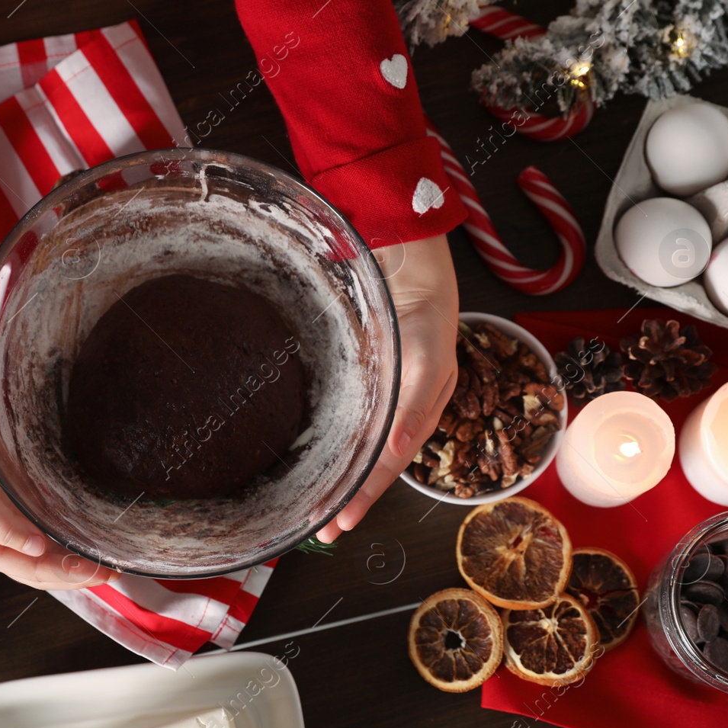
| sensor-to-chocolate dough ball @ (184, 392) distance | 17.5 in |
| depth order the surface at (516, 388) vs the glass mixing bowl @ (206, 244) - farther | The surface at (516, 388) |
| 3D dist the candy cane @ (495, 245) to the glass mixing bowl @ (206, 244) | 7.9 in |
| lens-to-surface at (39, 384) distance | 18.0 in |
